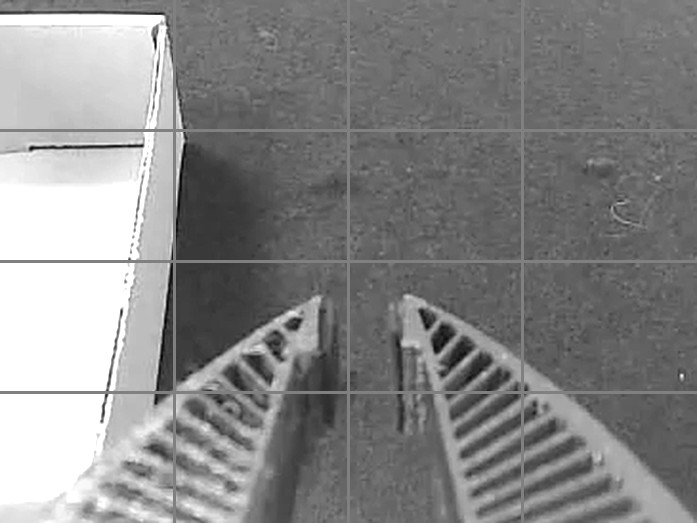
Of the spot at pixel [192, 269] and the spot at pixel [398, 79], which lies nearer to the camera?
the spot at pixel [192, 269]
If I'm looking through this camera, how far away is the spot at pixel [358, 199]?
273 mm
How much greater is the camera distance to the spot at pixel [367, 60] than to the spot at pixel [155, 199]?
78 mm
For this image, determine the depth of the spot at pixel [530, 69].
309 mm
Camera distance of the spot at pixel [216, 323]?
248 mm
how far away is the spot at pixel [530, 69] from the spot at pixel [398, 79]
49 mm
